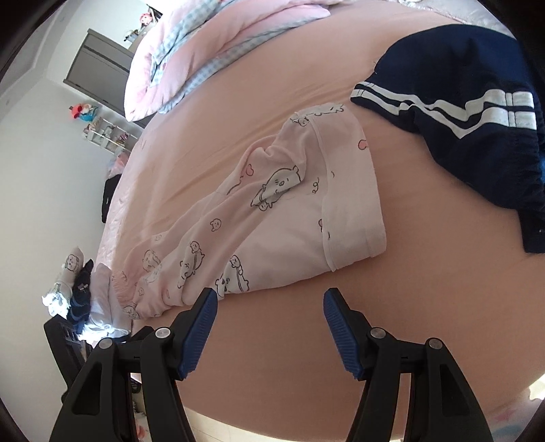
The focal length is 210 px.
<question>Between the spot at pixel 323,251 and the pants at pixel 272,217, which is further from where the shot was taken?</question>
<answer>The pants at pixel 272,217, I'd say.</answer>
